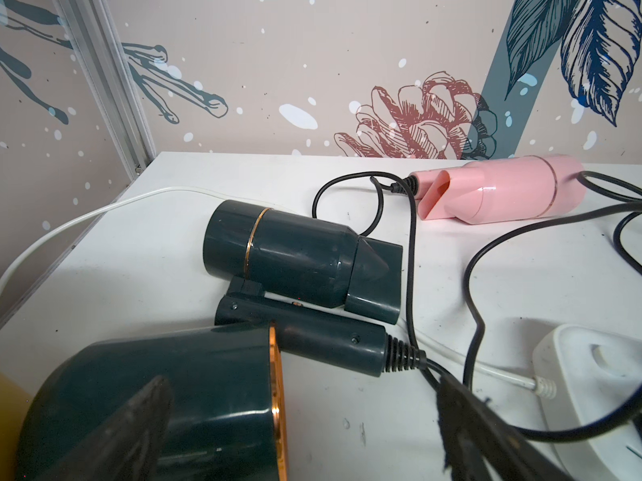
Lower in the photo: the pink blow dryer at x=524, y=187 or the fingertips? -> the fingertips
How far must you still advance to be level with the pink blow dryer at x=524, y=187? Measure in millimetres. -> 204 millimeters
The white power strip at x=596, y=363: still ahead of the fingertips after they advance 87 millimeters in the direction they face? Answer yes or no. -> no
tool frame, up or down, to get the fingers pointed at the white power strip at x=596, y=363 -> down
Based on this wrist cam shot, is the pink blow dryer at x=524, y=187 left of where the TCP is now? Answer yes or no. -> no
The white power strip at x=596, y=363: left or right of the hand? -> right
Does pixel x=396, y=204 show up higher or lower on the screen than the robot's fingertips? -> higher
